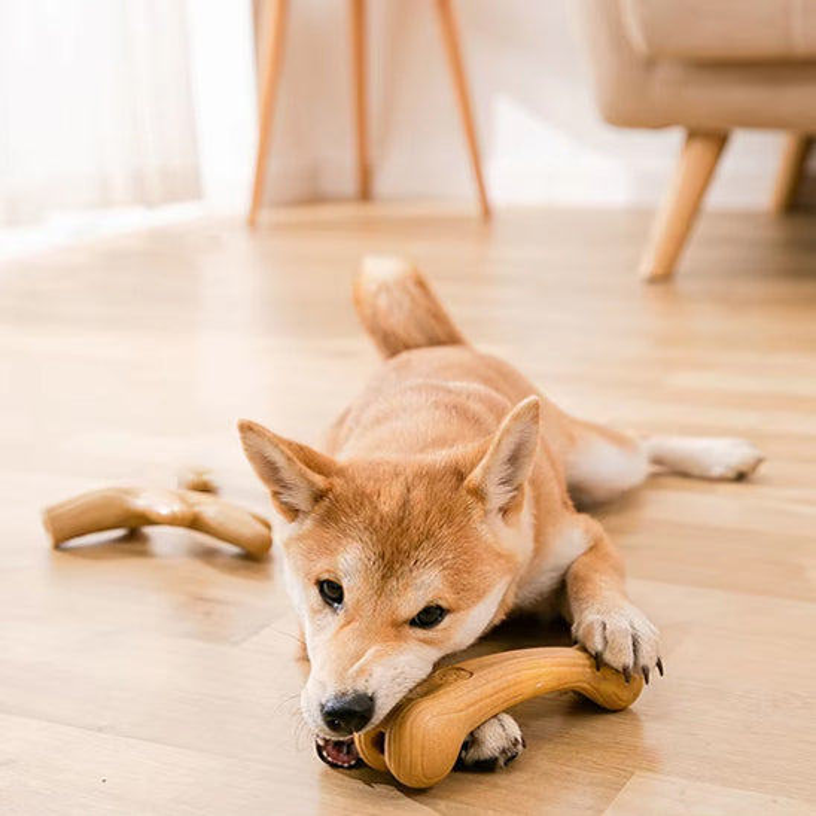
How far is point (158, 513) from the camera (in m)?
1.20
